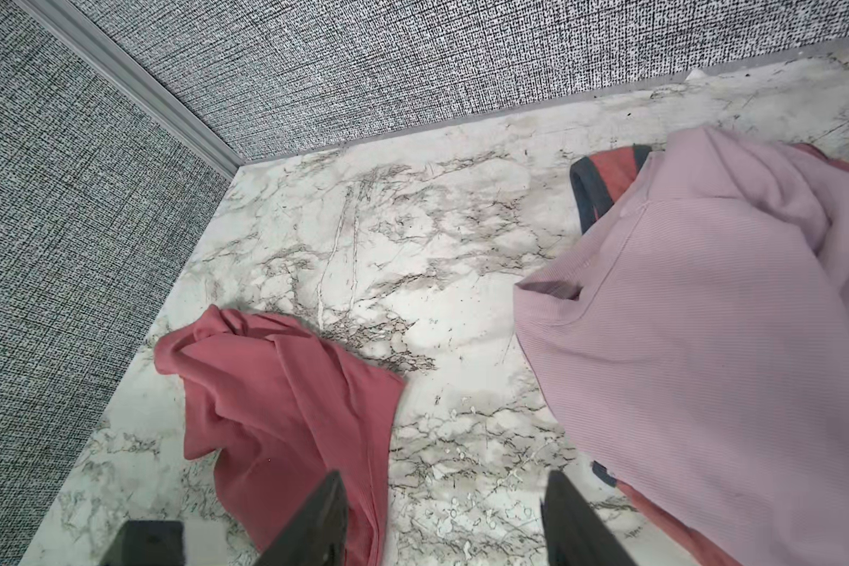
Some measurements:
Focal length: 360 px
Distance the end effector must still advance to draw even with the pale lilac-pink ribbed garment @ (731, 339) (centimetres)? 10.3 cm ahead.
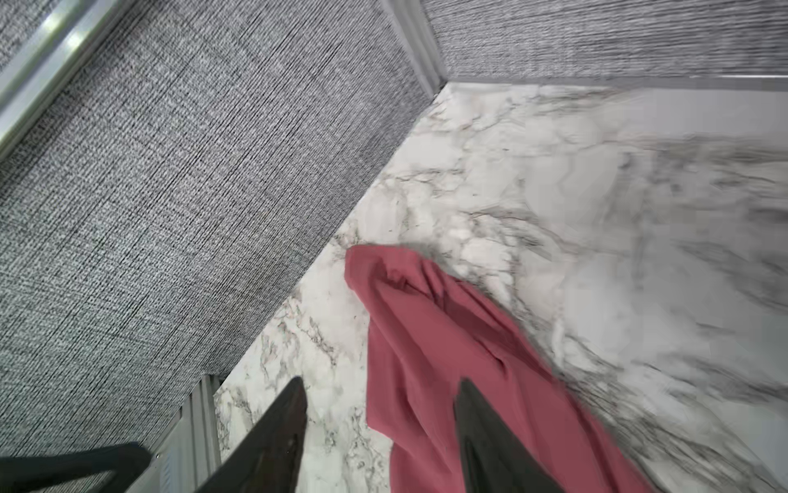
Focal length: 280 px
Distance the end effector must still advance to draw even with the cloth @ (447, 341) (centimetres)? 13.2 cm ahead.
